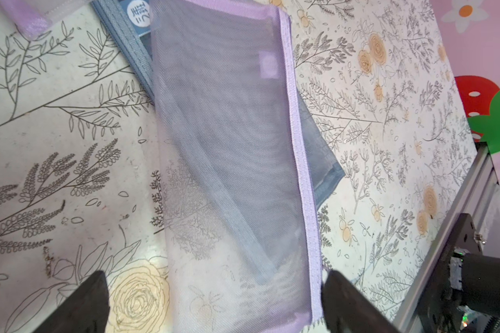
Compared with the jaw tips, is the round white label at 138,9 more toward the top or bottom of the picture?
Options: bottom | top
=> top
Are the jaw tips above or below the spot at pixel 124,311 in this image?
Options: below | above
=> above
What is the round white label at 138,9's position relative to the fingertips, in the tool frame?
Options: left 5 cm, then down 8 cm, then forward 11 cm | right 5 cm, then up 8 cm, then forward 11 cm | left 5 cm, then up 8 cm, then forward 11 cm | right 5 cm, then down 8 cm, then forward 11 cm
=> left 5 cm, then up 8 cm, then forward 11 cm
